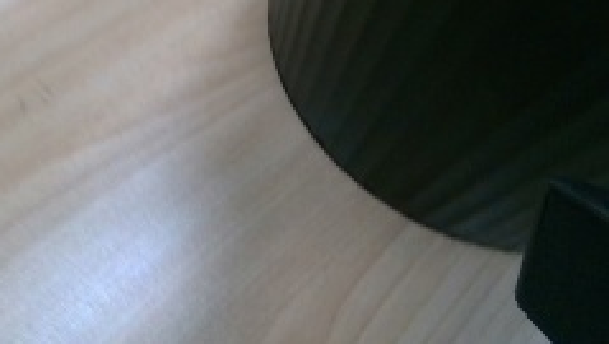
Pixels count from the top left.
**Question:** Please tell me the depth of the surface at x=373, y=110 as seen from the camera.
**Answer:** About 18.3cm from the camera.

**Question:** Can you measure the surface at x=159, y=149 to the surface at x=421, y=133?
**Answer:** approx 9.2cm

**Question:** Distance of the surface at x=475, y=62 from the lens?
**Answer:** Maybe 14.6cm.

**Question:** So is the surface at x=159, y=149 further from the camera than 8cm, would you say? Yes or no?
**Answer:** yes

